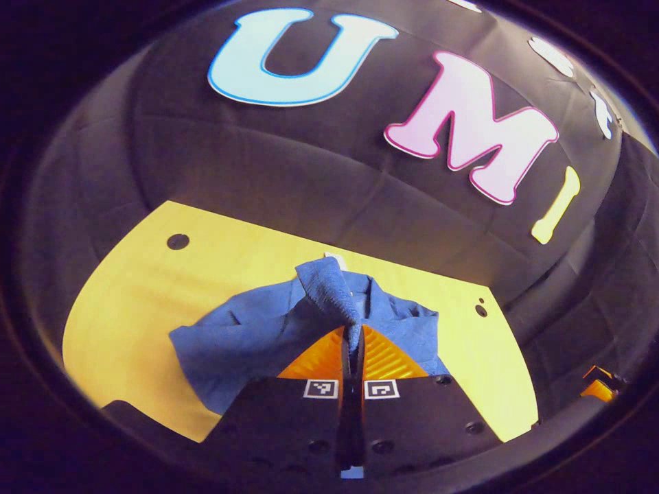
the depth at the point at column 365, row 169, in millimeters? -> Around 400 millimeters.
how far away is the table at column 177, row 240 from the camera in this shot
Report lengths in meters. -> Depth: 0.415 meters.
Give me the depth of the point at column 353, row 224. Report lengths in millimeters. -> Close to 490 millimeters.
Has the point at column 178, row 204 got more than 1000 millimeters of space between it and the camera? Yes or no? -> No
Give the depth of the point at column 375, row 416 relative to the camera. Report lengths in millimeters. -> Looks like 50 millimeters.
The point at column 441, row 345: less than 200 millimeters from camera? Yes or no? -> No
